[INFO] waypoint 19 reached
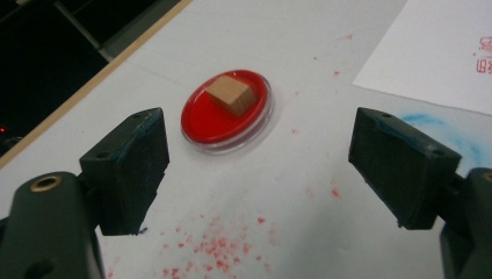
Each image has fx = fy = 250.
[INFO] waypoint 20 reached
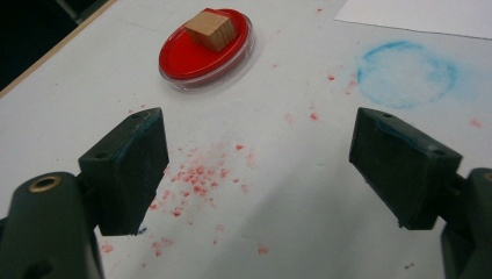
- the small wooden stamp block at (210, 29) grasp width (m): 0.03
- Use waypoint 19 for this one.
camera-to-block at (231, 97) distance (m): 0.18
